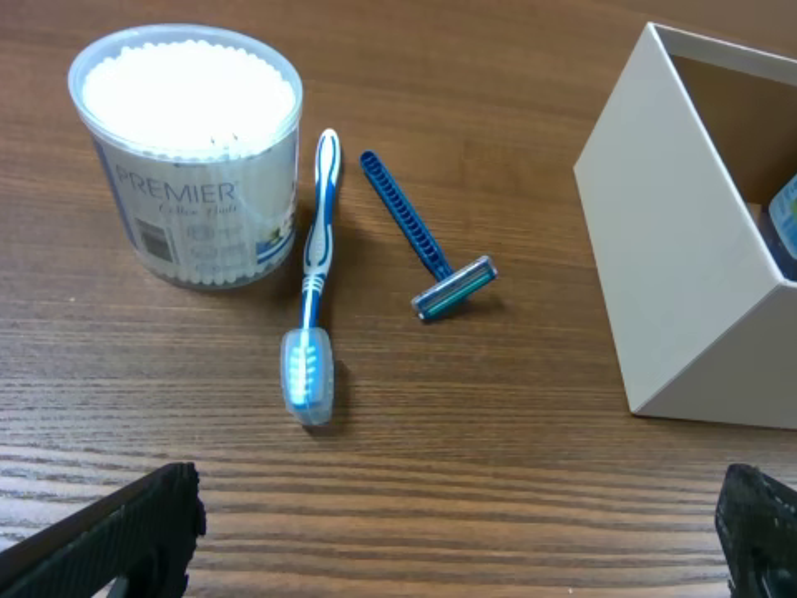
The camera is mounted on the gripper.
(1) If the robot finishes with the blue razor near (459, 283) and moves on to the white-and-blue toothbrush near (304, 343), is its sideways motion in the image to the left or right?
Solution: Left
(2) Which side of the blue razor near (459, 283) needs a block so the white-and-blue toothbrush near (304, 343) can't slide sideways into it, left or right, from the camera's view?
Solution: Left
